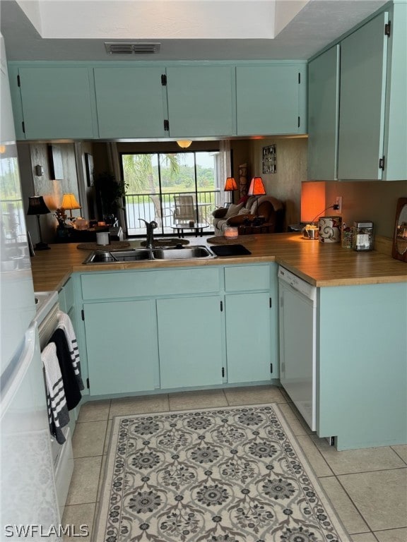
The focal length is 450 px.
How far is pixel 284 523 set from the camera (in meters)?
1.88

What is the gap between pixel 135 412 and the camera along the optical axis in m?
2.85

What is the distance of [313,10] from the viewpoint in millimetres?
2205

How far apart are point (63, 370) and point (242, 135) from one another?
1982 millimetres

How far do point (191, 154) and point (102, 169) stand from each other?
1.66 metres

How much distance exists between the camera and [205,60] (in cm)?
297

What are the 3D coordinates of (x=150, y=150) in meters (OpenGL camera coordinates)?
(-0.78, 1.77, -6.59)

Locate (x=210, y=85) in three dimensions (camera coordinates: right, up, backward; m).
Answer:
(0.04, 1.25, -3.01)

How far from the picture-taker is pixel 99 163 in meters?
8.36

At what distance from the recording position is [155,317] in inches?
113

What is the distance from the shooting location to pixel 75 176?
7.06 metres

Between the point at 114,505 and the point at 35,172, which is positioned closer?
the point at 114,505

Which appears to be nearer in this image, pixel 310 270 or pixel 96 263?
pixel 310 270

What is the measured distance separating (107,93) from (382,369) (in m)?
2.36

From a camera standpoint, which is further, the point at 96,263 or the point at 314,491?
the point at 96,263

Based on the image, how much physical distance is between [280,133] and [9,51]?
1796 mm

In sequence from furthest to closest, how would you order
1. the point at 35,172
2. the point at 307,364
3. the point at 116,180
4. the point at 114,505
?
the point at 116,180, the point at 35,172, the point at 307,364, the point at 114,505

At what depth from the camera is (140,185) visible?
759 cm

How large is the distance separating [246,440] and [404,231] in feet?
4.74

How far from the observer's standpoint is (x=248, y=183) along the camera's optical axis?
984 cm

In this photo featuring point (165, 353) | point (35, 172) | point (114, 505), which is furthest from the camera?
point (35, 172)

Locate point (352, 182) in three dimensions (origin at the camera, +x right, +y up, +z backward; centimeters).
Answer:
(104, 61, -312)

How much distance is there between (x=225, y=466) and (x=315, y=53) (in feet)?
8.40
